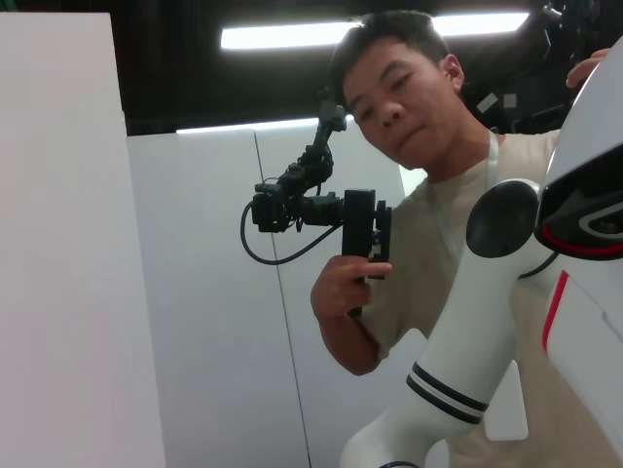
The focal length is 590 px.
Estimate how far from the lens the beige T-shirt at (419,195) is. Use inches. 37.0
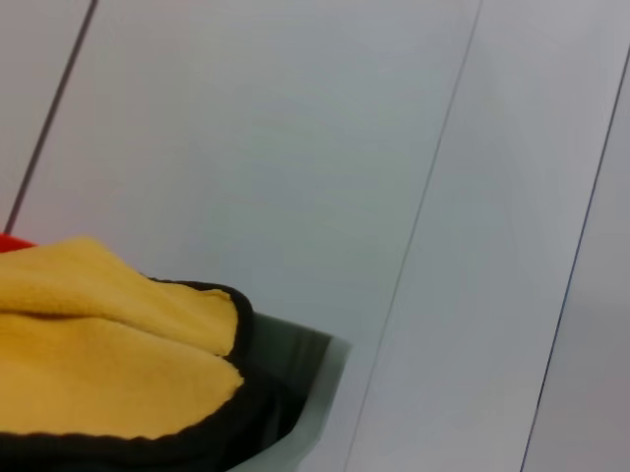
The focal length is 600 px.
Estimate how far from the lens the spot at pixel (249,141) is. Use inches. 19.7
